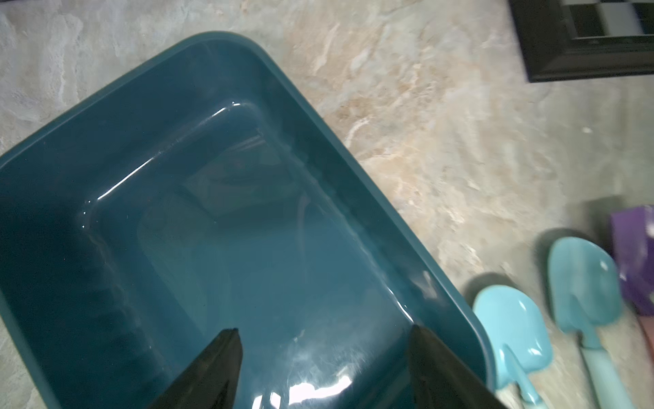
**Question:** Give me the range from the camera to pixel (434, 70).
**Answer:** approximately 27.4 cm

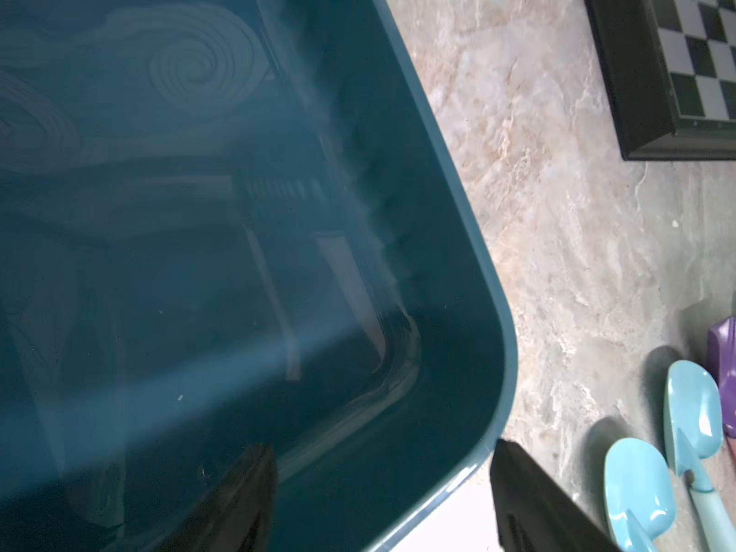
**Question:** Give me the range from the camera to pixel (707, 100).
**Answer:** approximately 27.1 cm

